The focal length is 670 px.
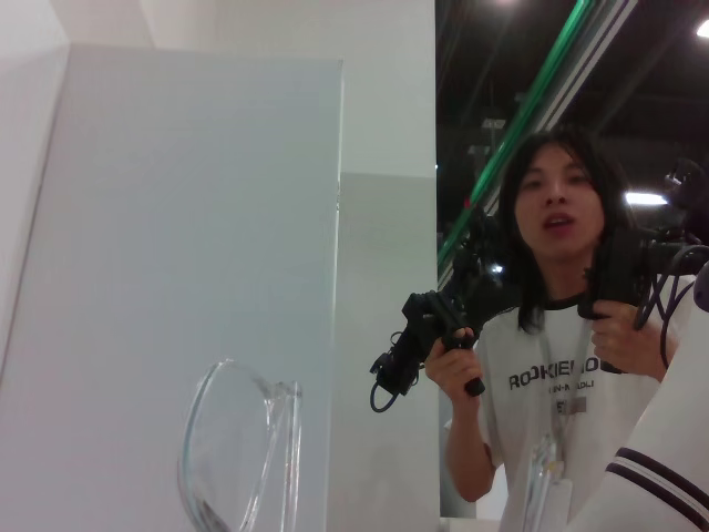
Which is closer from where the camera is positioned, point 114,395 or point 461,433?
point 114,395

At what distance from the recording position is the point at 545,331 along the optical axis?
1041mm

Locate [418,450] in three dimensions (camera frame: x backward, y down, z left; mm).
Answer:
(-1772, 478, -186)

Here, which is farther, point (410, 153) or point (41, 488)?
point (410, 153)

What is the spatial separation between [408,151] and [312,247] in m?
1.264

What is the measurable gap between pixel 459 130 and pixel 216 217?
4.030 m

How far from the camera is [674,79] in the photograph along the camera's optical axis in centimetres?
404.9

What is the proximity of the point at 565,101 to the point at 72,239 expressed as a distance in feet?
9.507

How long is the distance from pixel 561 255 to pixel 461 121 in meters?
3.706

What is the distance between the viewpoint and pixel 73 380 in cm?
77.6

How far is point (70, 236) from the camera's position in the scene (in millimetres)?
832

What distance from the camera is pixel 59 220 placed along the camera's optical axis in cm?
83.8

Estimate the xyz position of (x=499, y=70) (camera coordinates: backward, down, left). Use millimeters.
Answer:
(-4064, -1187, -909)

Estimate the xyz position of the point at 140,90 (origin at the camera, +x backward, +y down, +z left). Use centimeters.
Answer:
(-90.3, -23.7, 27.5)

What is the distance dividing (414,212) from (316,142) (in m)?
1.113

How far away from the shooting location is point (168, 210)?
0.852m

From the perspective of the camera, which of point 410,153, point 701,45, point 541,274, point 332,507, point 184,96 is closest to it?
point 184,96

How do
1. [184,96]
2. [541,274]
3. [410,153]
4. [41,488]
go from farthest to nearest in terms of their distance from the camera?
[410,153] → [541,274] → [184,96] → [41,488]

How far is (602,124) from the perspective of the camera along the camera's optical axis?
3913mm

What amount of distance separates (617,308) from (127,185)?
624 millimetres

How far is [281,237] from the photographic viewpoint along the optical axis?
0.849m

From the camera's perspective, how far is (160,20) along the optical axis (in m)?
1.561
